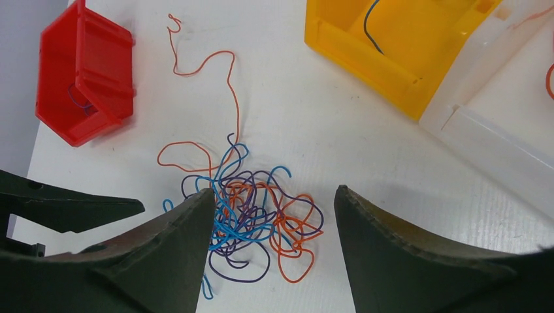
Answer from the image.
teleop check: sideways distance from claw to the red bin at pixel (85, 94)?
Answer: Looks like 0.241m left.
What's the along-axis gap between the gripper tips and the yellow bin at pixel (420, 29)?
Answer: Close to 0.146m.
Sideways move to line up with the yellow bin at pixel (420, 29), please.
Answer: Just about 0.118m right.
